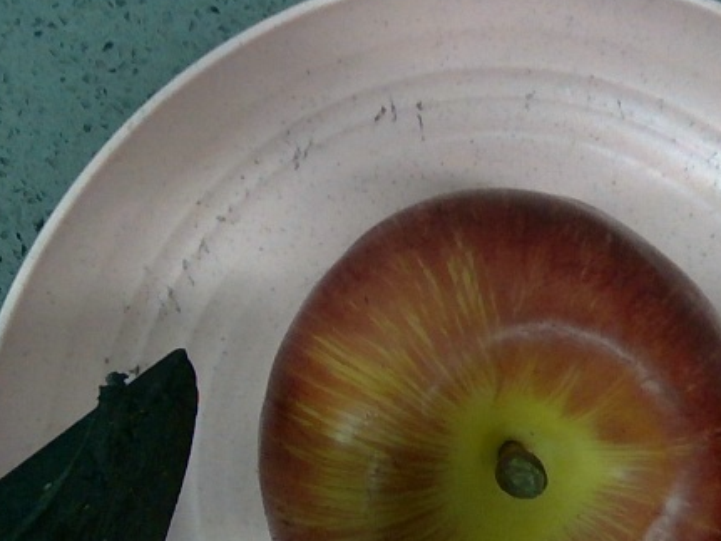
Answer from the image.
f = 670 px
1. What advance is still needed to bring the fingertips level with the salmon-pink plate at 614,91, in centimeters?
7.8 cm
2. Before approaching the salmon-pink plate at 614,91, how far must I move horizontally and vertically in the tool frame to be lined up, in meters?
0.039 m to the right, 0.021 m up
